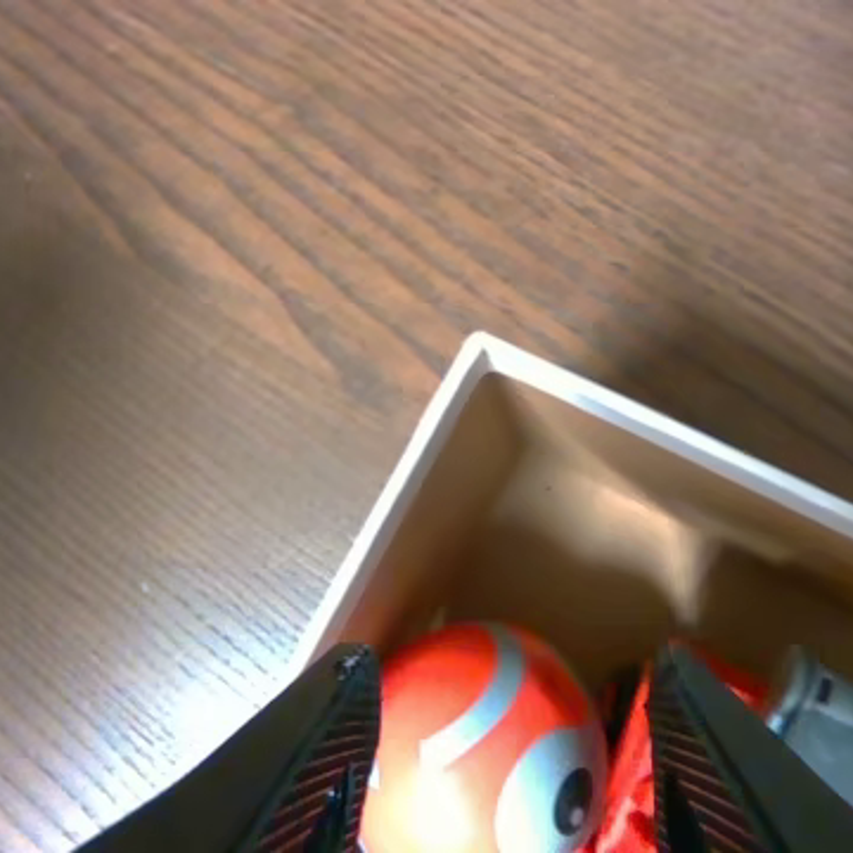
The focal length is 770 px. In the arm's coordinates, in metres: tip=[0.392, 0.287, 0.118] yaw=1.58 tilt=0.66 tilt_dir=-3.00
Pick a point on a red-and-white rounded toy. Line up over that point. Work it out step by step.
Red-and-white rounded toy: pixel (486, 780)
Spot straight below the gripper: (541, 664)
Gap right in the image ≈ -0.009 m
Gap up in the image ≈ -0.020 m
Image right, in the arm's axes = (cos(yaw), sin(yaw)) = (cos(1.58), sin(1.58)) = (-0.009, 1.000)
Image up, in the arm's axes = (-sin(yaw), cos(yaw)) = (-1.000, -0.009)
Move = gap right · image right + gap up · image up = -0.009 · (-0.009, 1.000) + (-0.020) · (-1.000, -0.009) = (0.020, -0.009) m
New position = tip + move = (0.392, 0.287) + (0.020, -0.009) = (0.412, 0.278) m
Distance to move = √(0.020² + (-0.009)²) = 0.022 m
Lined up before moving (within 0.02 m)? 0.022 ≥ 0.02, so no
